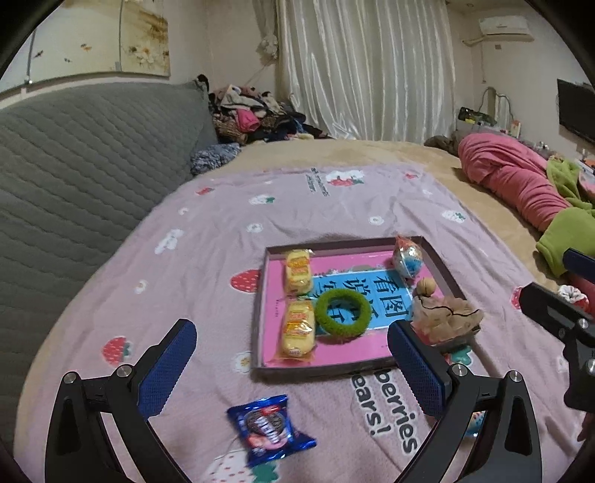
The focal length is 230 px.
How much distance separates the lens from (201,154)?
108.7cm

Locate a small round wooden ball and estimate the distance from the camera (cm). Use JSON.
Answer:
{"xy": [426, 287], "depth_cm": 30.5}

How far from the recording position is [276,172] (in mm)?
807

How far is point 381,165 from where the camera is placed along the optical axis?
85.6cm

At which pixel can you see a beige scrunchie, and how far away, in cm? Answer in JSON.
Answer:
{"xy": [446, 315], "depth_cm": 23.6}

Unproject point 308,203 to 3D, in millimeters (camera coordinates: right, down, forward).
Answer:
(38, -133, 583)

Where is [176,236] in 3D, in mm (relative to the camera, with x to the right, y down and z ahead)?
(-286, -43, 505)

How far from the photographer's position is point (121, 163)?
0.58m

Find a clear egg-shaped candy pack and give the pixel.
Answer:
[408, 256]

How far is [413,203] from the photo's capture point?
1.799 feet

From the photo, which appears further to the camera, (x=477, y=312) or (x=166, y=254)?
(x=166, y=254)

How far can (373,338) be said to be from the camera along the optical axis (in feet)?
0.92

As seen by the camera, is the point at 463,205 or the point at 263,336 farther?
the point at 463,205

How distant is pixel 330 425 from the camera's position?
19.4 cm

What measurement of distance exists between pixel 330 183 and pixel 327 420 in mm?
638

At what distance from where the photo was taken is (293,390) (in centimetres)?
23.6

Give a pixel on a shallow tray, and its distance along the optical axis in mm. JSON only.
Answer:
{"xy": [442, 266], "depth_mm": 337}

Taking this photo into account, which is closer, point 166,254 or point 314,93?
point 166,254

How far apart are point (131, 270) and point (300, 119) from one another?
200.3 cm

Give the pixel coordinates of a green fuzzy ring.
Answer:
(343, 313)

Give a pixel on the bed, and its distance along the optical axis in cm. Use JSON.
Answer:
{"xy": [371, 152], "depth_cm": 108.9}

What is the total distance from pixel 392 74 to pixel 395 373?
9.407ft

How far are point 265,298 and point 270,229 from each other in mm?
192
